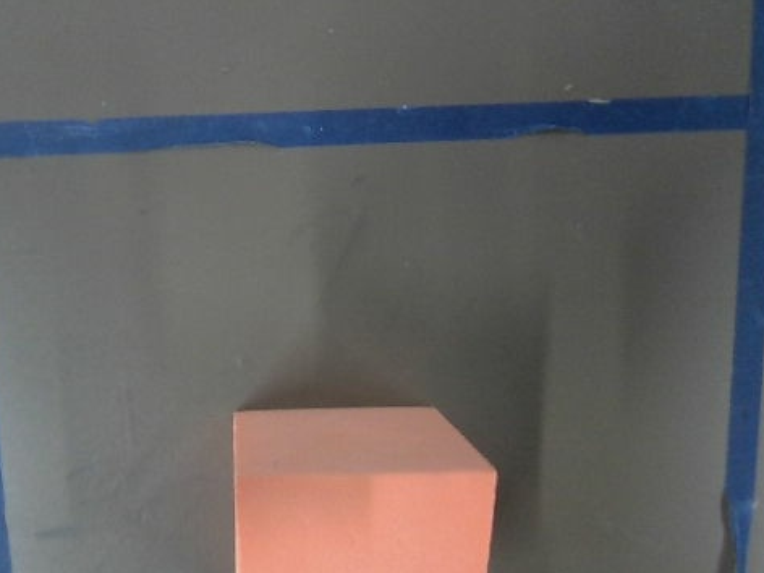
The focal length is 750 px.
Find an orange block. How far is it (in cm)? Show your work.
Location: (365, 504)
Edges: (237, 561), (488, 556)
Size in pixels = sqrt((488 - 237)^2 + (561 - 556)^2) = 251 px
True size: about 5.9 cm
Depth = focal length * true size / size in pixels = 750 * 5.9 / 251 = 17.6 cm
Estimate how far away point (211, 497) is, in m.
0.231
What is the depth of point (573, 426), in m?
0.230
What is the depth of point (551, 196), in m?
0.217
